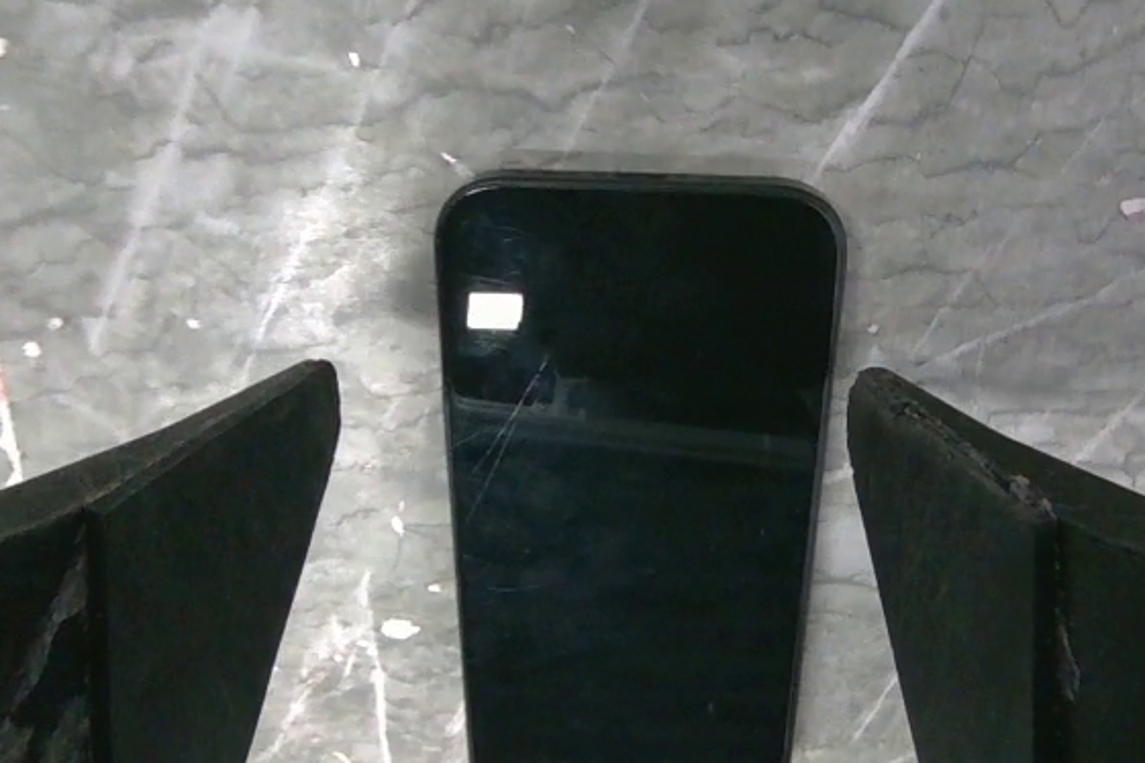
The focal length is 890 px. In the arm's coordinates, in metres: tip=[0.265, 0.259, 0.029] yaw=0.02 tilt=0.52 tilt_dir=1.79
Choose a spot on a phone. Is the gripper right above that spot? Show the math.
Phone: at (637, 290)
Going straight down, the gripper lands at: (605, 343)
Gap right in the picture ≈ 0.006 m
Gap up in the picture ≈ 0.011 m
Picture right, in the arm's axes = (cos(yaw), sin(yaw)) = (cos(0.02), sin(0.02)) = (1.000, 0.020)
Picture up, in the arm's axes = (-sin(yaw), cos(yaw)) = (-0.020, 1.000)
Move = gap right * picture right + gap up * picture up = 0.006 * (1.000, 0.020) + 0.011 * (-0.020, 1.000) = (0.006, 0.011) m
Goal = tip + move = (0.265, 0.259) + (0.006, 0.011) = (0.271, 0.270) m
Length of the move = sqrt(0.006^2 + 0.011^2) = 0.013 m
Lined up (within 0.02 m)? 0.013 < 0.02, so yes
